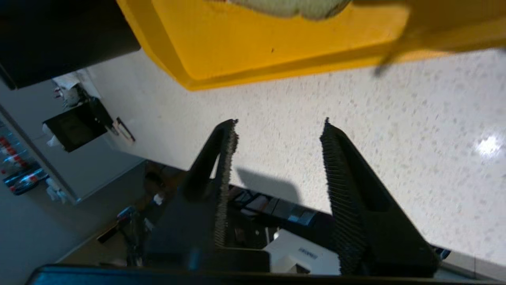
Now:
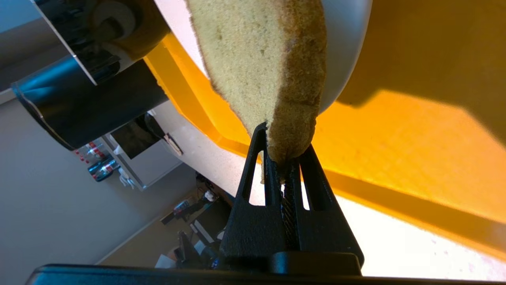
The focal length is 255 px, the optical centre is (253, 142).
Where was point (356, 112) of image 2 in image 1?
out of view
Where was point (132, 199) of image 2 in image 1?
[62, 215]
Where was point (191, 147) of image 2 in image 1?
[148, 123]
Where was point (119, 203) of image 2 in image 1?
[44, 220]
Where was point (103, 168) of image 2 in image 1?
[26, 179]
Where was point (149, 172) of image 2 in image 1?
[85, 182]
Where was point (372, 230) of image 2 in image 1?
[355, 117]
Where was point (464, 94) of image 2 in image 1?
out of view
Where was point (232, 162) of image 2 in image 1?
[200, 116]
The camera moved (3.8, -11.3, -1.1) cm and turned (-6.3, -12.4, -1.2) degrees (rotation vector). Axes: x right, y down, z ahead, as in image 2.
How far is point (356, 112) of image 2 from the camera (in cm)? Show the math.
Same point in image 1: out of view, so can't triangulate
Depth by eye ≈ 13.8 cm
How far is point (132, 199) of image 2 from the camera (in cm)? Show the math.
Same point in image 1: (62, 215)
Lens distortion: small
Corrected for the turn = (62, 215) rotated by (6.3, 12.4, 1.2) degrees = (139, 176)
Shift in y = 176 - 199 = -23 px
Pixels from centre = 176 - 142 = 34 px
Depth = (focal length * move down - pixels from centre * move ahead) / shift = (255 * (-11.3) - 34 * (-1.1)) / (-23) = (-2881.5 - (-37.4)) / (-23) = -2844.1 / (-23) = 123.7 cm
